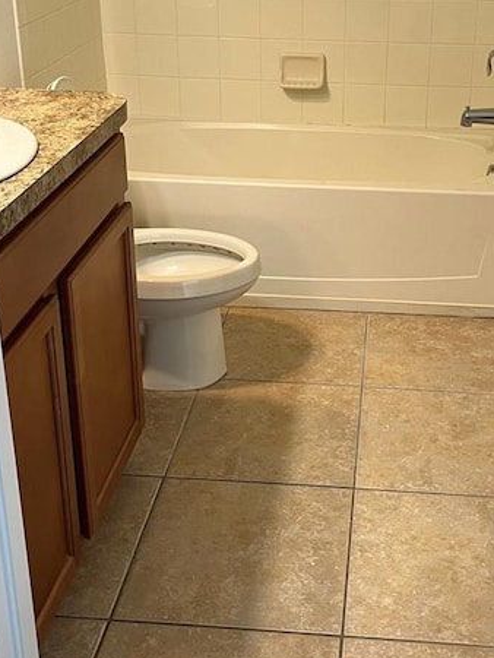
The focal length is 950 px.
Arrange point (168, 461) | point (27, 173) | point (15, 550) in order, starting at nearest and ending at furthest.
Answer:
point (15, 550) < point (27, 173) < point (168, 461)

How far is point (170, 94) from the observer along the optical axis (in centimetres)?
348

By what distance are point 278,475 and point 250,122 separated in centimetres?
162

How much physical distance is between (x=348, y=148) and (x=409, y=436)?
4.44 feet

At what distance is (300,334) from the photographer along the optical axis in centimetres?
296

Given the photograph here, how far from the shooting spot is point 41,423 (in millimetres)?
1633

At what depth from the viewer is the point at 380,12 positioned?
10.5 feet

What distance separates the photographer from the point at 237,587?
1.98 m

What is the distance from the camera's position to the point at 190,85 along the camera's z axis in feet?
11.3

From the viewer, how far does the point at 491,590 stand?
1.94 metres

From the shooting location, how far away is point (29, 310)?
1560 mm

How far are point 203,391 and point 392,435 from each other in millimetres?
544

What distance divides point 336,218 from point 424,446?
0.88m

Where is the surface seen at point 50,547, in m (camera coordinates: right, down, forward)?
(-0.34, 0.38, 1.73)

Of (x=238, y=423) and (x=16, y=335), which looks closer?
(x=16, y=335)

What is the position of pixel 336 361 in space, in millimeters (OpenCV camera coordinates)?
(265, 95, 2792)

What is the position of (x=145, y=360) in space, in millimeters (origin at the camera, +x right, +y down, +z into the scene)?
(-279, 83, 2662)

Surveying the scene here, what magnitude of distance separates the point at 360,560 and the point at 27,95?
1.22 meters

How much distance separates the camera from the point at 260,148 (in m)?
3.46

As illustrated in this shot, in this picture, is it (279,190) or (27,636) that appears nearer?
(27,636)

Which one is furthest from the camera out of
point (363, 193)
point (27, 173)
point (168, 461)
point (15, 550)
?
point (363, 193)

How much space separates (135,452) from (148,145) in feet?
4.70
